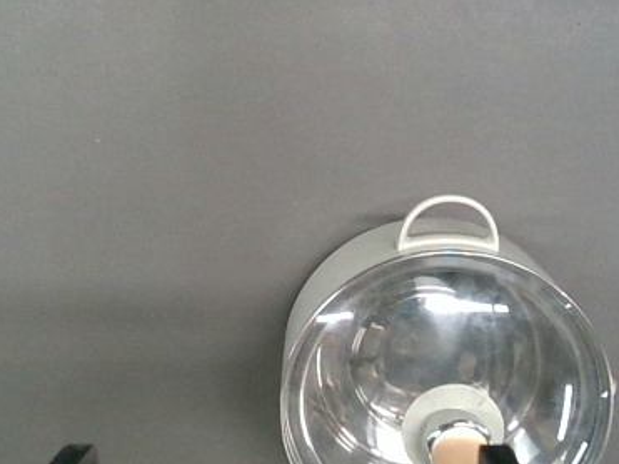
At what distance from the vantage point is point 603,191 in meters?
0.562

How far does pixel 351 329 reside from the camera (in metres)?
0.529

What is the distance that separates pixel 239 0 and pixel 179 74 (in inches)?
3.12

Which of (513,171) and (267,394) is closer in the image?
(513,171)

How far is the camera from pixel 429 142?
558mm

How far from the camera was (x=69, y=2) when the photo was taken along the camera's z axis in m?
0.543

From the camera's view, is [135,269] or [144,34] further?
[135,269]

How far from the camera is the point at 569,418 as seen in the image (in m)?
0.496

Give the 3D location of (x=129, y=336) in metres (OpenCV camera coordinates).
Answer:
(-0.165, 0.096, 0.594)

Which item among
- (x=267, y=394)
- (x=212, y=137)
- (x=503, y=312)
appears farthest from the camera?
(x=267, y=394)

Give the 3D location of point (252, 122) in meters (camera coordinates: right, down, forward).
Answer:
(-0.049, -0.094, 0.558)

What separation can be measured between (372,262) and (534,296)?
11.8cm

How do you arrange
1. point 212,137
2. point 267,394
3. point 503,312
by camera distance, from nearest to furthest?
point 503,312 → point 212,137 → point 267,394

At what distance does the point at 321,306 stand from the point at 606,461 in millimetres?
356

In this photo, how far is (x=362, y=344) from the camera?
1.810ft

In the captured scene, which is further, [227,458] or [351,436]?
[227,458]

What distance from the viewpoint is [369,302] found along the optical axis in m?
0.504

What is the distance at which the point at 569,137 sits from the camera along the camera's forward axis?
55.5 cm

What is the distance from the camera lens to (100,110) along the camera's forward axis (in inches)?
21.98

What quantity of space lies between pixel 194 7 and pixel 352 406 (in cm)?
36.2

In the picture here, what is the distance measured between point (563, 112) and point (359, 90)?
0.578 feet

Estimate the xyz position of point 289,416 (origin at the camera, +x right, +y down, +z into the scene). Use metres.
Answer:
(-0.015, 0.135, 0.472)

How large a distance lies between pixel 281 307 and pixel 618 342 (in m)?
0.312
